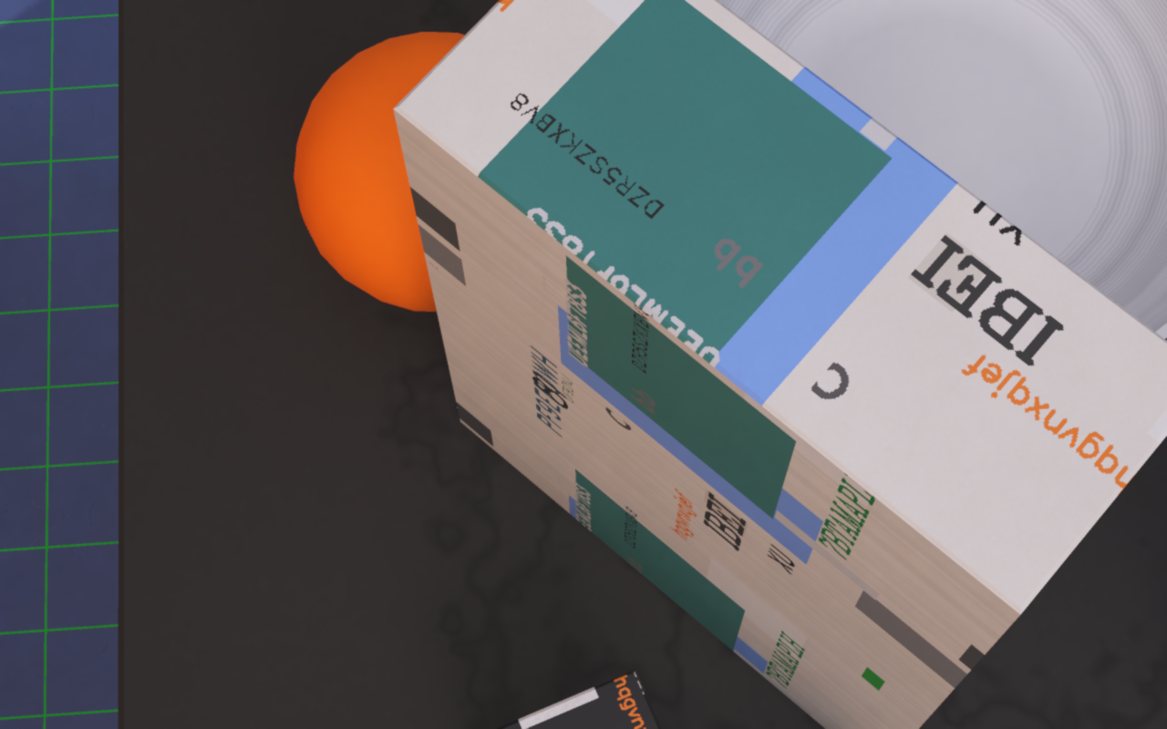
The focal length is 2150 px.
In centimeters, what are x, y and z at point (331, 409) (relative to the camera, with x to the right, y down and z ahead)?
(-7.1, 1.3, 60.2)

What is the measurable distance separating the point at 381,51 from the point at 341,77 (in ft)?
0.04

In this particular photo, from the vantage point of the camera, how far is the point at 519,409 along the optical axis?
1.751 ft

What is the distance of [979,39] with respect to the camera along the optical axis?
2.075 feet

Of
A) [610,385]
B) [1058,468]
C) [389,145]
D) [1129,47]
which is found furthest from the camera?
[1129,47]

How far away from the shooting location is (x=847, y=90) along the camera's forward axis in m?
0.63

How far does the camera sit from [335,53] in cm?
63.7

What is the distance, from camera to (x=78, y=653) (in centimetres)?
148.5

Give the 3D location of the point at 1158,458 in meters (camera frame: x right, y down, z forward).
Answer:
(0.160, 0.026, 0.596)

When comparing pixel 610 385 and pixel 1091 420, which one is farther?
pixel 610 385

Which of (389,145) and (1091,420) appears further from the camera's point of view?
(389,145)

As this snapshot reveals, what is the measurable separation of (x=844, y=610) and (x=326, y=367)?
0.662 feet

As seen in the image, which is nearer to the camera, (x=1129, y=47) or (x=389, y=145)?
(x=389, y=145)

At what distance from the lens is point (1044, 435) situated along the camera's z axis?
38.5 cm

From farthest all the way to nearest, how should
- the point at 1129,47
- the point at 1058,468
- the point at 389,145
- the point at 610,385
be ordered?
the point at 1129,47, the point at 389,145, the point at 610,385, the point at 1058,468

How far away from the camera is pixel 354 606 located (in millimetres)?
584

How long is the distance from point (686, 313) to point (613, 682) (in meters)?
0.17

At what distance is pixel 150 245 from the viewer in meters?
0.62

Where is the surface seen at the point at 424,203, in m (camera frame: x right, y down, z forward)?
(-0.033, -0.033, 0.445)

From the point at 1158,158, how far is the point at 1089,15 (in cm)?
4.9

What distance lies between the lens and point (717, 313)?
1.288ft

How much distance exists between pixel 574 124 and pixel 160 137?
0.26m

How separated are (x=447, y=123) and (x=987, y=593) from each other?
132mm
